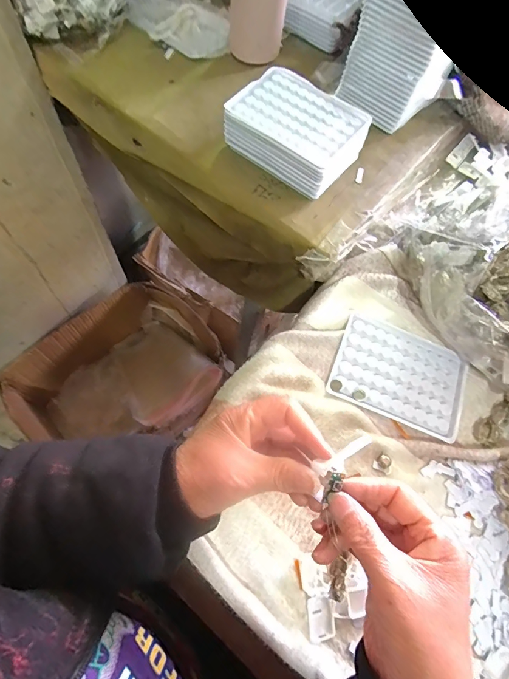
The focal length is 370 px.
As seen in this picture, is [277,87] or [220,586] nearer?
[220,586]

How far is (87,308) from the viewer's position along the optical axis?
2.819 feet

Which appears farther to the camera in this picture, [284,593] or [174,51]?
[174,51]

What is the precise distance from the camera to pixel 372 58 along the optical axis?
1.416 ft

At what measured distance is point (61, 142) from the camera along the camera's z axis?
578mm

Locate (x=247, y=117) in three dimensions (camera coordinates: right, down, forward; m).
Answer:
(-0.007, -0.234, 0.395)

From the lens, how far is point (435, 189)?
504 mm

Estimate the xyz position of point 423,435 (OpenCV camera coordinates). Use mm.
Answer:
(158, 90, 352)

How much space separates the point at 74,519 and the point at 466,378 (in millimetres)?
359

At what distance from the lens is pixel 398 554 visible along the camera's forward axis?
207 mm

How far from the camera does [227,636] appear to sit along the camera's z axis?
0.28 meters

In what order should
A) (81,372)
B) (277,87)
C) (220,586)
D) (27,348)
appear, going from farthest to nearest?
(81,372) > (27,348) > (277,87) > (220,586)

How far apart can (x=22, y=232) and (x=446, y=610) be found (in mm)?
710

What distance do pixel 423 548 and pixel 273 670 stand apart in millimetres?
163

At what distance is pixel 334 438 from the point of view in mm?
344

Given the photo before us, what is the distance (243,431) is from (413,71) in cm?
43.2

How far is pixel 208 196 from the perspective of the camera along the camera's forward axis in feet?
1.41

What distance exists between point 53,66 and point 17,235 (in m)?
0.26

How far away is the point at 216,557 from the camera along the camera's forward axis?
0.941 ft

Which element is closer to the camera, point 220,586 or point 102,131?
point 220,586

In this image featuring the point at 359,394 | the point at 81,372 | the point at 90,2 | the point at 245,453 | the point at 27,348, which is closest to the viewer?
the point at 245,453

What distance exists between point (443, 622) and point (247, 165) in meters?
0.42

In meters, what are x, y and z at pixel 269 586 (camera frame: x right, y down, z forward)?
(0.011, 0.188, 0.285)
